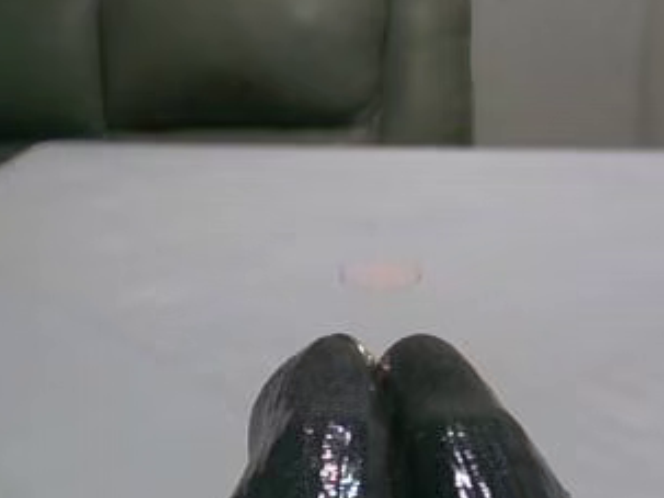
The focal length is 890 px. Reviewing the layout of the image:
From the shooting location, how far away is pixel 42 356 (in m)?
0.46

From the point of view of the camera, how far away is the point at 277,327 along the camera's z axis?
48.3 centimetres

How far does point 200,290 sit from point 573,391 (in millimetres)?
239

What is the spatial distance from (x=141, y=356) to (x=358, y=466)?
399 millimetres

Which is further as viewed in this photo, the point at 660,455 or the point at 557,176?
the point at 557,176

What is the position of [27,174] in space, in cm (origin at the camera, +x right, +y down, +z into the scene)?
(-30.8, -7.4, 88.8)

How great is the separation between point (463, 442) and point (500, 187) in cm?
78.3

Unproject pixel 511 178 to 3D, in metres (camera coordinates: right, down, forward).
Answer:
(0.170, -0.065, 0.863)

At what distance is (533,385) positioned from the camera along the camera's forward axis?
412mm

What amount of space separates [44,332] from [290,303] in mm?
140

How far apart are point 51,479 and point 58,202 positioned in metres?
0.51

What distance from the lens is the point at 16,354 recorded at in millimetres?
456

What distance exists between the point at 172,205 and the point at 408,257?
11.14 inches

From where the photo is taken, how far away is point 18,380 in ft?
1.40

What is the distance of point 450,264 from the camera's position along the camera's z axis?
578 mm

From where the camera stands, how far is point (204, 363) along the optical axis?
1.453 ft

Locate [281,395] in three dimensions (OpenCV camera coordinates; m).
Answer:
(-0.005, 0.014, 0.084)

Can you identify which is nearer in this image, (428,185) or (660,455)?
(660,455)

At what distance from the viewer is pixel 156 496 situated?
1.072ft

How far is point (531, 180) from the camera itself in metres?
0.86
